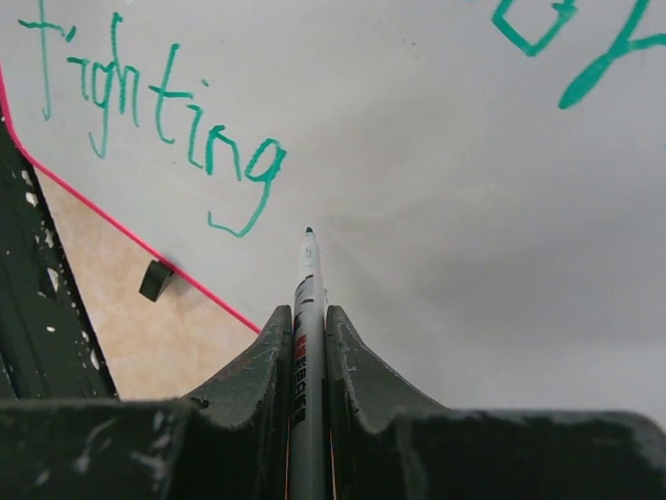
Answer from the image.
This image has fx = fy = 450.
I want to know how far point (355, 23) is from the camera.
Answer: 0.148 m
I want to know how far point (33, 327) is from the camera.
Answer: 0.317 m
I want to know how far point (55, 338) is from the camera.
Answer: 0.316 m
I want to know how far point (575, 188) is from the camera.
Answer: 0.144 m
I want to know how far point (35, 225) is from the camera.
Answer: 0.321 m
